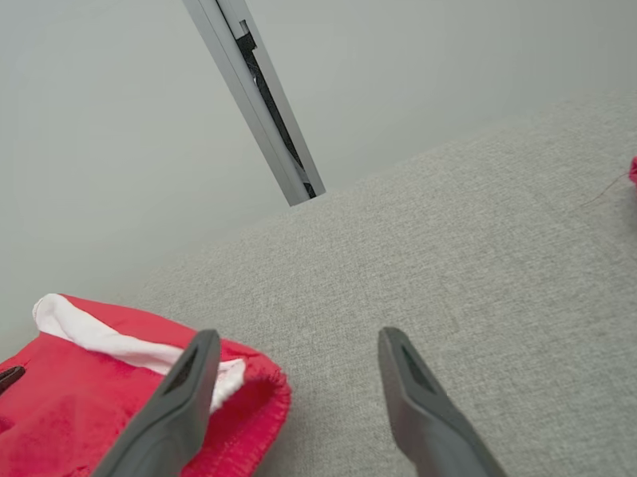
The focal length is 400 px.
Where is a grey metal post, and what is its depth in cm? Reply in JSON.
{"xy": [261, 100], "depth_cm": 54.0}
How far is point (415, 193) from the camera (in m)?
0.269
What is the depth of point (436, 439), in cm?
7.4
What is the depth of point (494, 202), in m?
0.219
